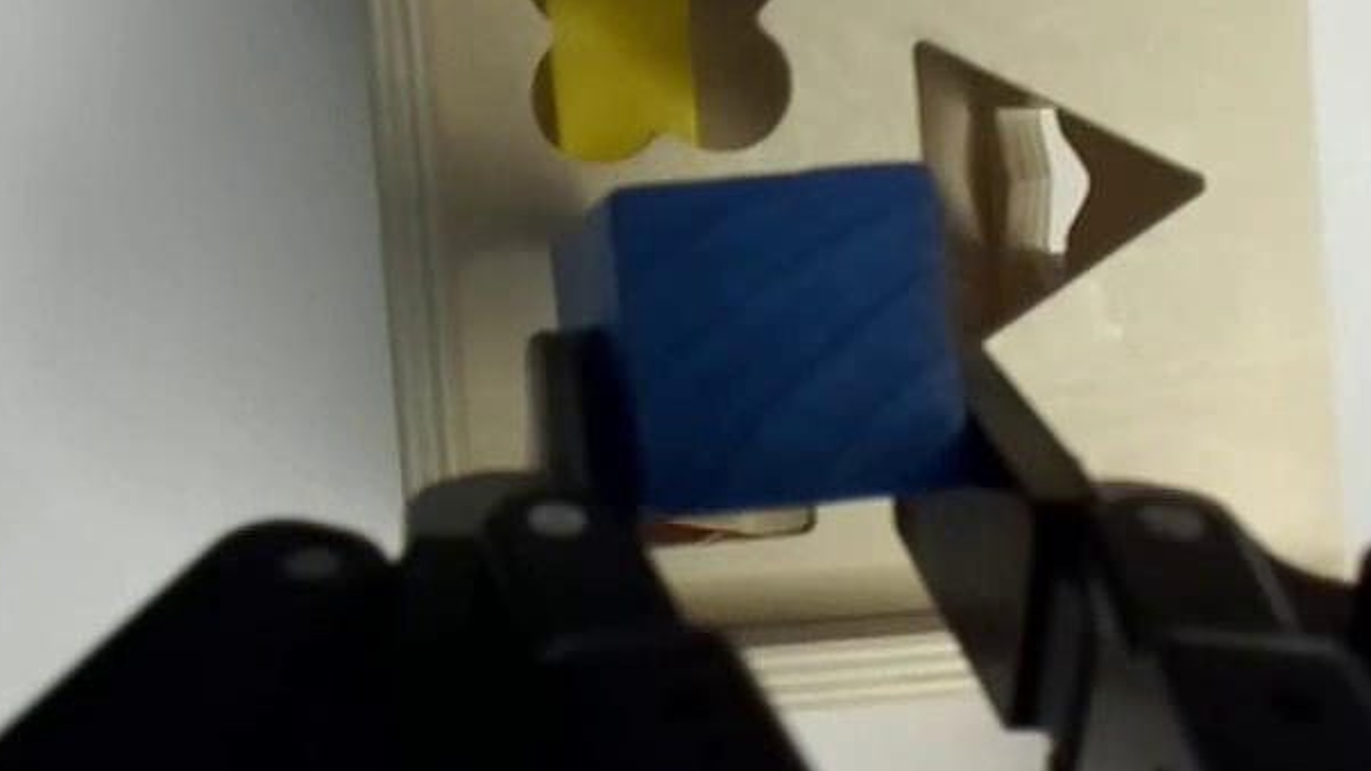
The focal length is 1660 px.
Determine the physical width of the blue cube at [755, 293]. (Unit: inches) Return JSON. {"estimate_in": 1.3}
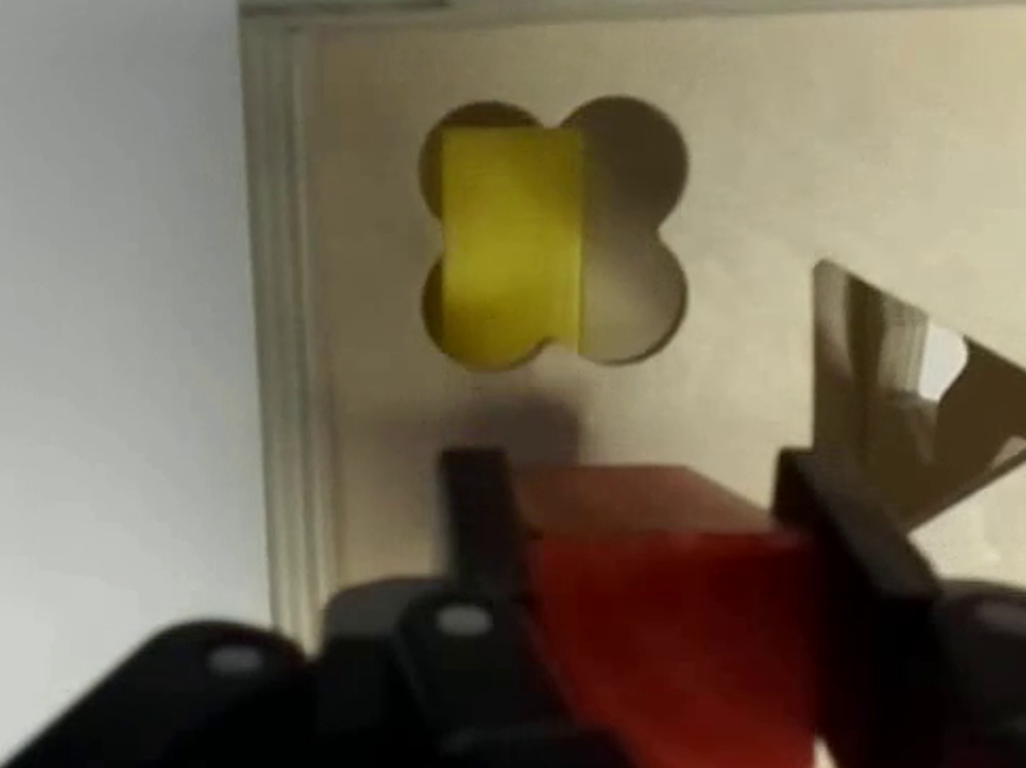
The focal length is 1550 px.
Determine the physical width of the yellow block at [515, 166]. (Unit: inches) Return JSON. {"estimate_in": 0.8}
